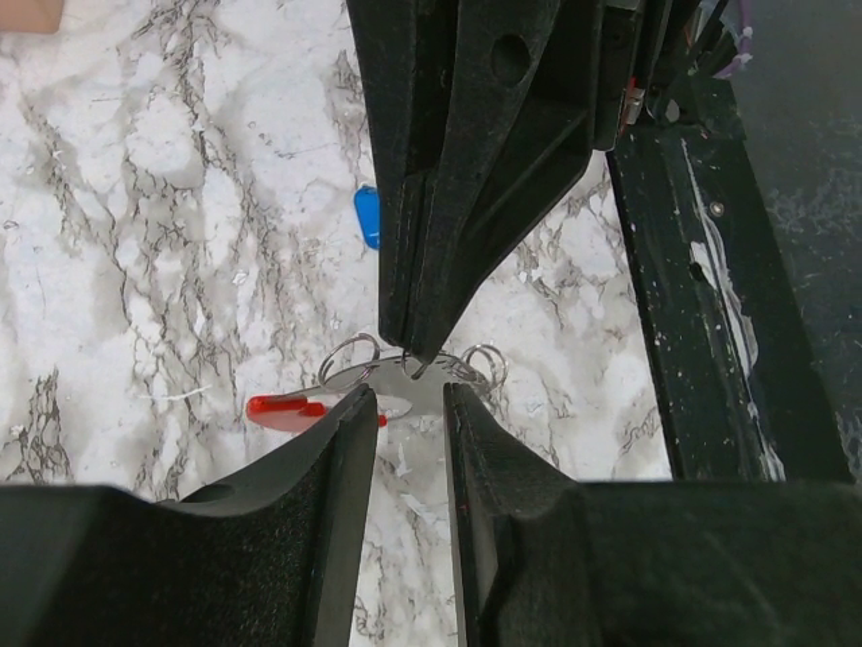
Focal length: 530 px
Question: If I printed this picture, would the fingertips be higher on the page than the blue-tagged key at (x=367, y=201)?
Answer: no

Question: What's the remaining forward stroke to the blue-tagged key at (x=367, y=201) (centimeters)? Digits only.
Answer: 22.3

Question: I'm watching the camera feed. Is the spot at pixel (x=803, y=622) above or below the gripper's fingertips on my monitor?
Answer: below

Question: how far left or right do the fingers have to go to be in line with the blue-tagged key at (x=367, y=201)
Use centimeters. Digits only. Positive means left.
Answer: 3.9

